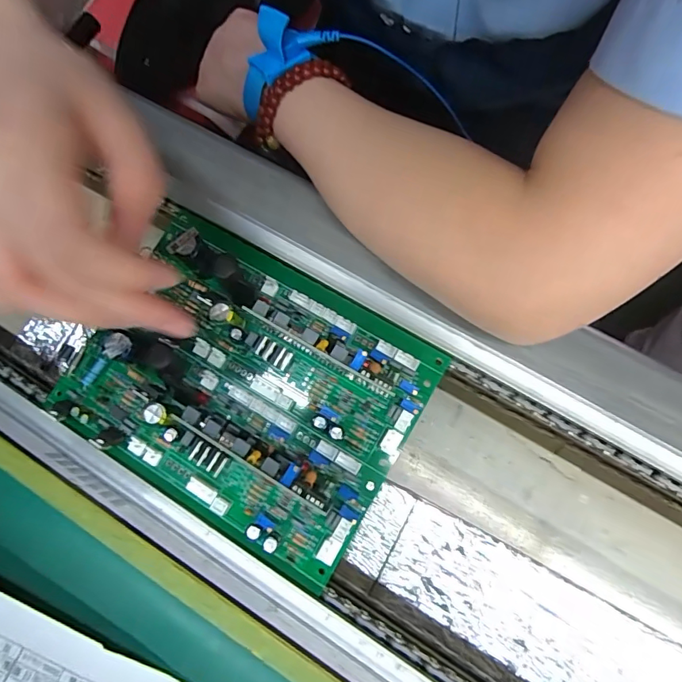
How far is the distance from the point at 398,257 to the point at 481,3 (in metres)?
0.14

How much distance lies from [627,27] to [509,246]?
3.04 inches

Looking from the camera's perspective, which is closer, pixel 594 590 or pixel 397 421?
pixel 397 421

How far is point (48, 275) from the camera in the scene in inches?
6.16

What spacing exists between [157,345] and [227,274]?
5.0 cm

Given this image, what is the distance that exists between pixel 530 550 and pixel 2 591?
0.30 meters

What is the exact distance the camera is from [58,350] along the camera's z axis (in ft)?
1.19

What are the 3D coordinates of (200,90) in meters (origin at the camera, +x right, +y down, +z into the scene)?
(-0.099, -0.178, 0.325)

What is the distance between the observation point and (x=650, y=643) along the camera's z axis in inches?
11.48

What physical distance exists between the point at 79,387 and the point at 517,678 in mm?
319

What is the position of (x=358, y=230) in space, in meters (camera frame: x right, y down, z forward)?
(0.009, -0.057, 0.234)

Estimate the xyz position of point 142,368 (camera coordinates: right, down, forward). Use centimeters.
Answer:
(-10.7, 1.5, 24.8)

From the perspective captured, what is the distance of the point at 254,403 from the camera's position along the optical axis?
0.24m

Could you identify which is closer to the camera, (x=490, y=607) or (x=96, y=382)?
(x=96, y=382)

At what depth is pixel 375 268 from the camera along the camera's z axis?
24.5 centimetres

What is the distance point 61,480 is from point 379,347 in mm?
173

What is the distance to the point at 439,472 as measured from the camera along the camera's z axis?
329mm

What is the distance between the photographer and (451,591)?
0.30 meters

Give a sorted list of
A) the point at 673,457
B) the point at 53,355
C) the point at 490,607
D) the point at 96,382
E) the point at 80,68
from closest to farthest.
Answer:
the point at 80,68 → the point at 673,457 → the point at 96,382 → the point at 490,607 → the point at 53,355

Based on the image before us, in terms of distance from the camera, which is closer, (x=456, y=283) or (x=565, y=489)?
(x=456, y=283)

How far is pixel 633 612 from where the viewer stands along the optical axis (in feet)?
0.98

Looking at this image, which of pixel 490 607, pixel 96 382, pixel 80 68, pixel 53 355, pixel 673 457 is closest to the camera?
pixel 80 68

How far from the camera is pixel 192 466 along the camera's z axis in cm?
24.0
